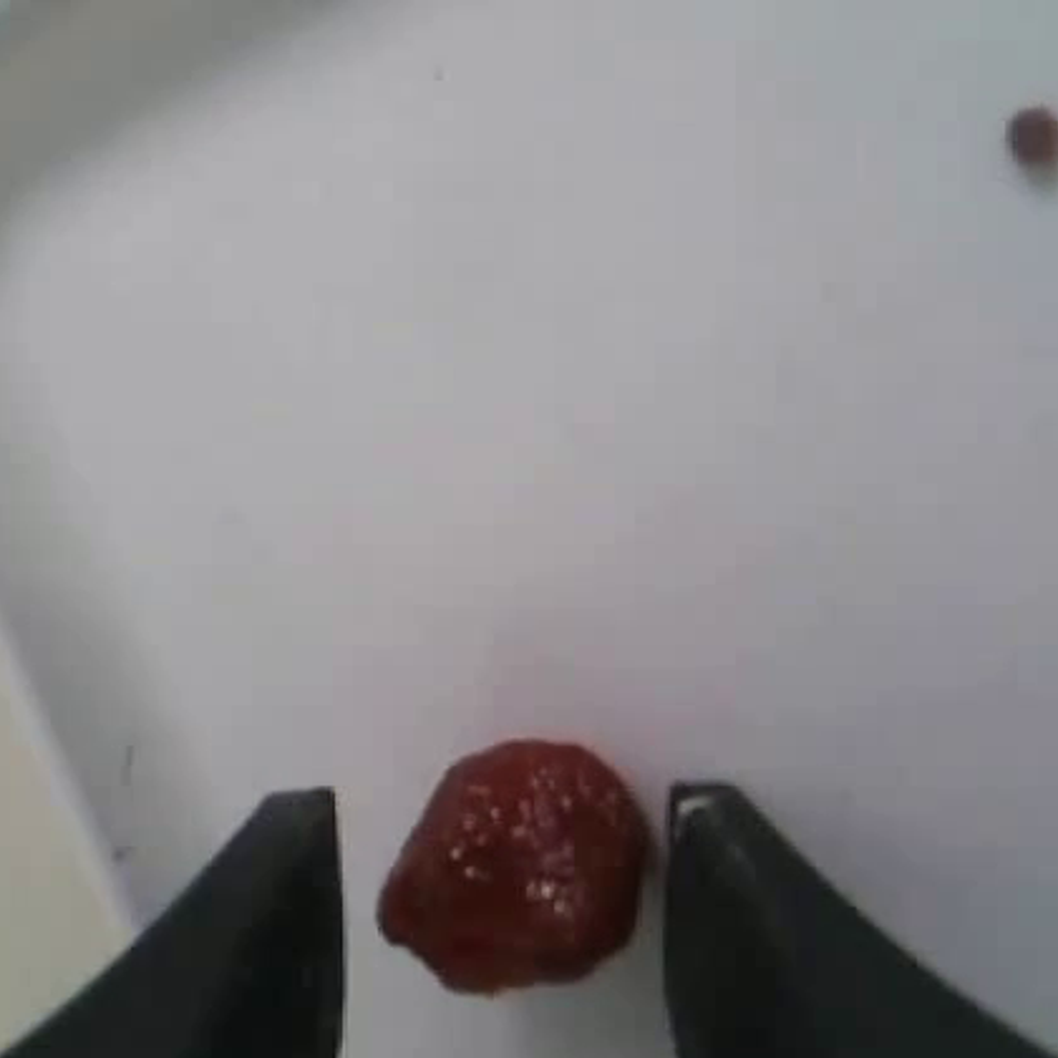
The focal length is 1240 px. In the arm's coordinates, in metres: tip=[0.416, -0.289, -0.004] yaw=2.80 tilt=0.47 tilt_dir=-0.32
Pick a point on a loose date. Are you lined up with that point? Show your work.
Loose date: at (517, 865)
Going straight down, the gripper lands at: (514, 869)
Offset right in the picture ≈ 0.000 m
Offset up in the picture ≈ 0.000 m
Picture right, in the arm's axes = (cos(yaw), sin(yaw)) = (cos(2.80), sin(2.80)) = (-0.942, 0.335)
Picture up, in the arm's axes = (-sin(yaw), cos(yaw)) = (-0.335, -0.942)
Move = offset right × picture right + offset up × picture up = 0.000 × (-0.942, 0.335) + 0.000 × (-0.335, -0.942) = (0.000, 0.000) m
Target = tip + move = (0.416, -0.289) + (0.000, 0.000) = (0.416, -0.289) m
Distance to move = √(0.000² + 0.000²) = 0.000 m
Lined up (within 0.02 m)? 0.000 < 0.02, so yes
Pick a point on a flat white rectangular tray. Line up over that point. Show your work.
Flat white rectangular tray: at (318, 379)
Going straight down, the gripper lands at: (514, 869)
Offset right in the picture ≈ -0.030 m
Offset up in the picture ≈ 0.042 m
Picture right, in the arm's axes = (cos(yaw), sin(yaw)) = (cos(2.80), sin(2.80)) = (-0.942, 0.335)
Picture up, in the arm's axes = (-sin(yaw), cos(yaw)) = (-0.335, -0.942)
Move = offset right × picture right + offset up × picture up = -0.030 × (-0.942, 0.335) + 0.042 × (-0.335, -0.942) = (0.014, -0.050) m
Target = tip + move = (0.416, -0.289) + (0.014, -0.050) = (0.430, -0.339) m
Distance to move = √(0.014² + (-0.050)²) = 0.052 m
Already lined up (within 0.02 m)? 0.052 ≥ 0.02, so no
